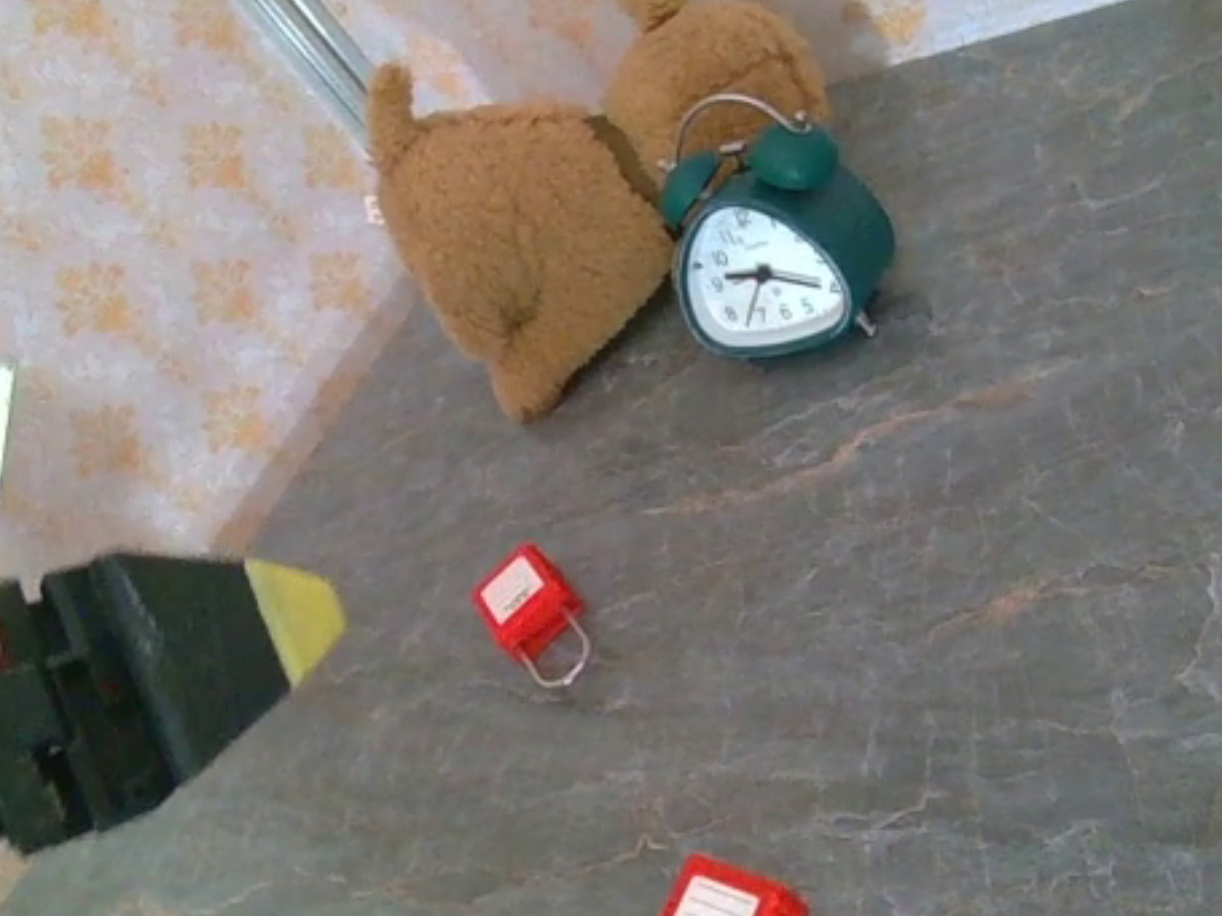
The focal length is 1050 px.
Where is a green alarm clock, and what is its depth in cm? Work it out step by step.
Location: (785, 253)
Edges: (680, 238), (876, 201)
Size in pixels = √((876 - 680)² + (238 - 201)²) = 199 px
True size ≈ 8.4 cm
Depth = focal length × true size / size in pixels = 1050 × 8.4 / 199 = 44.3 cm
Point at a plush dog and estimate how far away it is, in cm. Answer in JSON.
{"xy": [522, 221], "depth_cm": 51.8}
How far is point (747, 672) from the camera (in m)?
0.398
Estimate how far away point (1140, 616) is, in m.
0.320
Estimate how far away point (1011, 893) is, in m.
0.296
